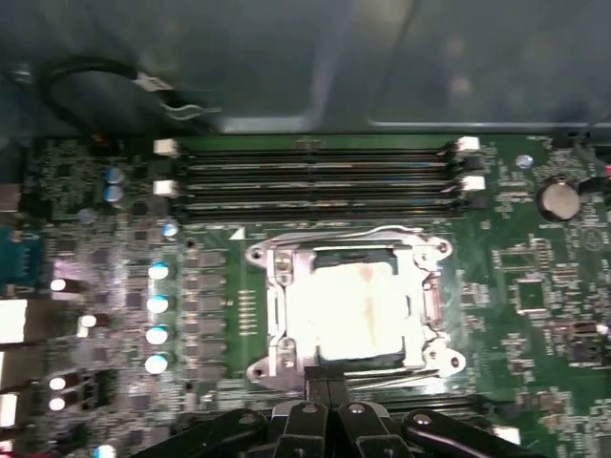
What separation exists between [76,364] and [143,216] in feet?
0.24

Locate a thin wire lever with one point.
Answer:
(384, 228)

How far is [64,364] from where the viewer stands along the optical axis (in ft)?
0.56

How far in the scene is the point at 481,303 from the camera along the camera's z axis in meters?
0.19

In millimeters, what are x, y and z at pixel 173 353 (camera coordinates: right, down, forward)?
(-60, 56, 175)

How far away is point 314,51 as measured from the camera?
0.14m

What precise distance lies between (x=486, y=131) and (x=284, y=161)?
0.11m

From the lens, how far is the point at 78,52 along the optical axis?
0.439 ft

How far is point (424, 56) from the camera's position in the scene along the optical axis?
0.473ft

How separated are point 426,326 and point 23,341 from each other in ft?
0.56

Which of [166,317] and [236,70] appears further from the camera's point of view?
[166,317]

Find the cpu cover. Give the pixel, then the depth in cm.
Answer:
(279,316), 17.8 cm

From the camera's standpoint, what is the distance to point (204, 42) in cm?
13.5

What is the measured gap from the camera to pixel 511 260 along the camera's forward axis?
19.6 centimetres

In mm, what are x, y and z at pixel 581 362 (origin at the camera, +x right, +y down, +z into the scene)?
(140, 65, 188)

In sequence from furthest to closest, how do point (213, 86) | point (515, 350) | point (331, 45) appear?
1. point (515, 350)
2. point (213, 86)
3. point (331, 45)

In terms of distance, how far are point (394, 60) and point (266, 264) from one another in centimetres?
10.5

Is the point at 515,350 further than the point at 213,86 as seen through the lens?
Yes

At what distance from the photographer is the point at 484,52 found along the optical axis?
5.60 inches
